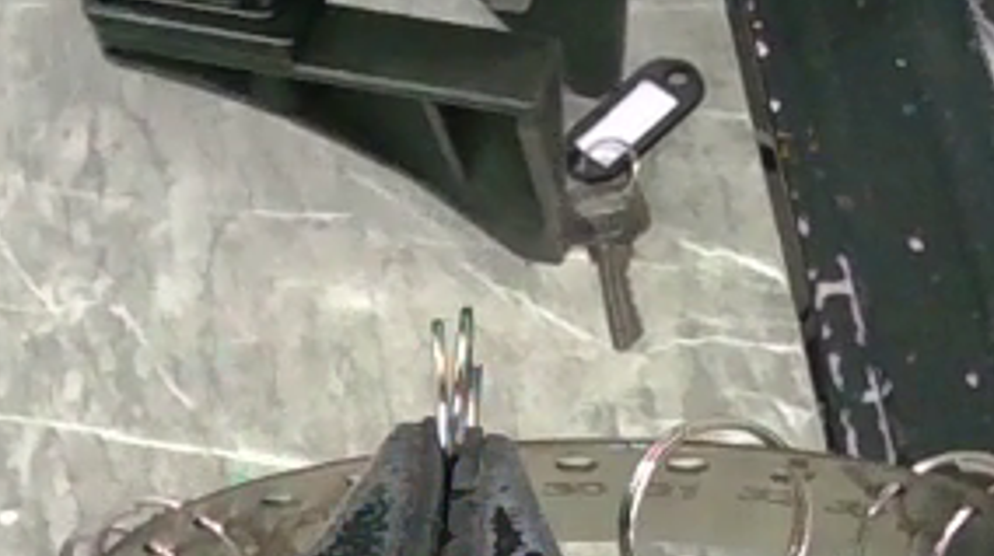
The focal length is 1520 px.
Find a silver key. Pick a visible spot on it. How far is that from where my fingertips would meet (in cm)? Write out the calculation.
Where the fingertips would meet: at (459, 460), depth ≈ 14.9 cm
Silver key: at (614, 204), depth ≈ 41.9 cm
Forward = object depth − fingertip depth = 41.9 − 14.9 = 27.0 cm
Right of the fingertips ≈ 3.2 cm
Down from the fingertips ≈ -3.9 cm
Total distance = √(forward² + right² + down²) = √(27.0² + 3.2² + (-3.9)²) = 27.5 cm
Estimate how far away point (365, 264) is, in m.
0.43
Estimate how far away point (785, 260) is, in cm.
41.0
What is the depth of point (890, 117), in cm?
41.7
